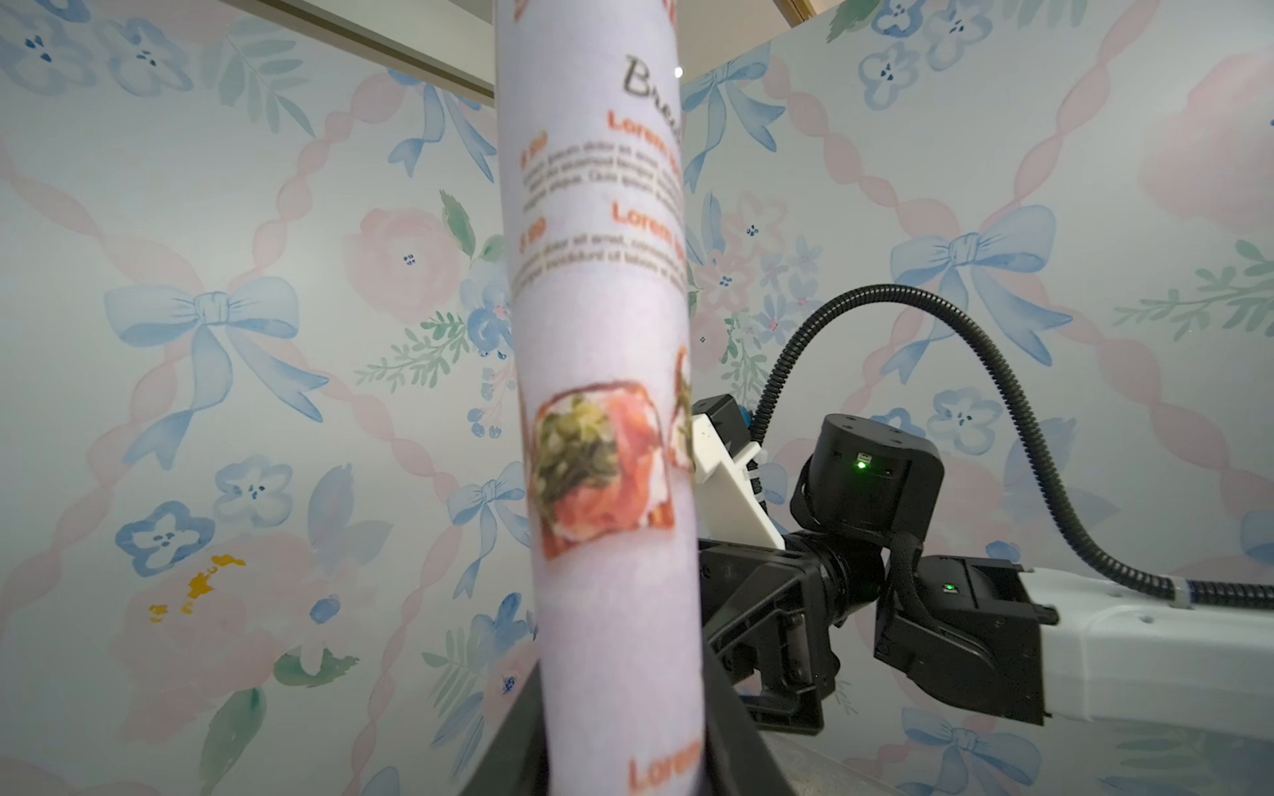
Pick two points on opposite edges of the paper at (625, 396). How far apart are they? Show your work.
Actual size ≈ 2.5 cm
Edges: (520, 400), (690, 394)
Size in pixels = √((690 − 520)² + (400 − 394)²) = 170 px
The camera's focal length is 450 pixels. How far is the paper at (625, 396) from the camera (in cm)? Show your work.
Distance from the camera = focal length × actual size ÷ size in pixels = 450 × 2.5 ÷ 170 = 6.6 cm
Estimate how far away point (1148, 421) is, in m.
0.437
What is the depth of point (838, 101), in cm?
54.4
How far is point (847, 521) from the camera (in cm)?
26.4
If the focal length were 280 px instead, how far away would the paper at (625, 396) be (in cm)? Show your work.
Distance from the camera = focal length × actual size ÷ size in pixels = 280 × 2.5 ÷ 170 = 4.1 cm
